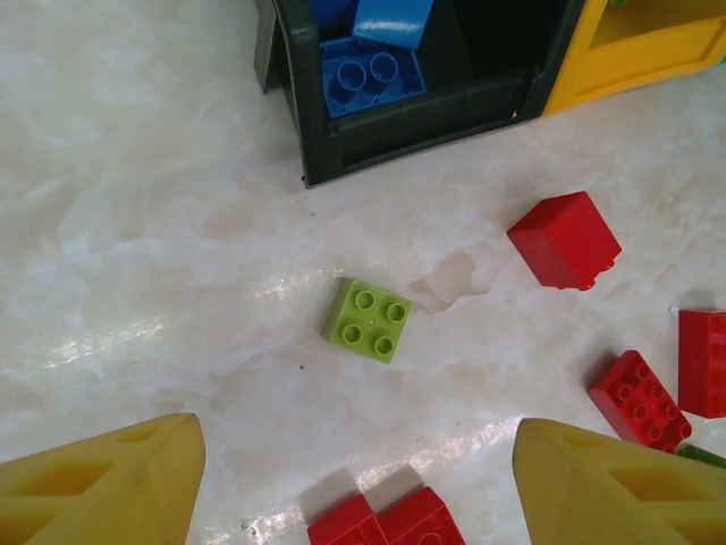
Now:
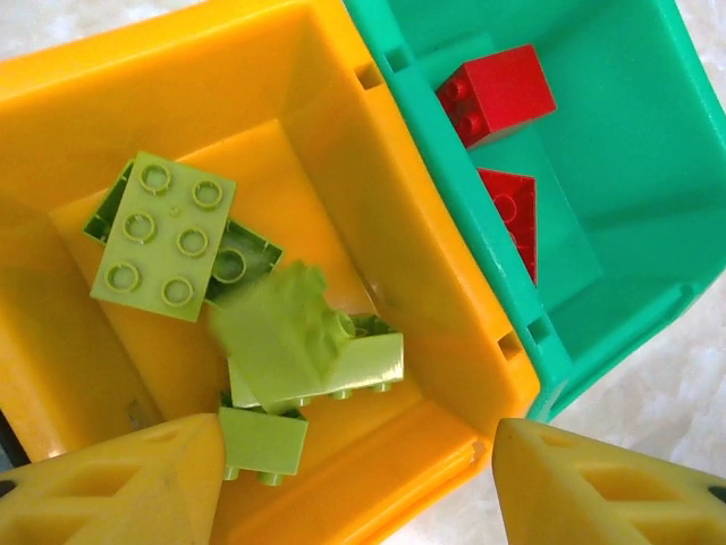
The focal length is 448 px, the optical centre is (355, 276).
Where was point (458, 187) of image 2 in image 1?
out of view
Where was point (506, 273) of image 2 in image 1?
out of view
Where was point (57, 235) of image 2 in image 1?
out of view
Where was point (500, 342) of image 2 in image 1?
out of view
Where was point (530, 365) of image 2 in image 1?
out of view
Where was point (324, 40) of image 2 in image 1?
out of view
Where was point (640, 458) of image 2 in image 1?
on the gripper
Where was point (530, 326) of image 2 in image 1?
out of view
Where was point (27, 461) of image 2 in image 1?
on the gripper
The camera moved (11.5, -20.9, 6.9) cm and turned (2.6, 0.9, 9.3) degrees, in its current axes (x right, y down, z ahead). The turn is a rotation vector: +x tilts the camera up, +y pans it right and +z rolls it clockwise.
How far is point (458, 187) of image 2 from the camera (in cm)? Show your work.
Same point in image 1: out of view, so can't triangulate
Depth: about 12.9 cm
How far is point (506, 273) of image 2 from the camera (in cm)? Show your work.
Same point in image 1: out of view, so can't triangulate
Depth: about 13.1 cm
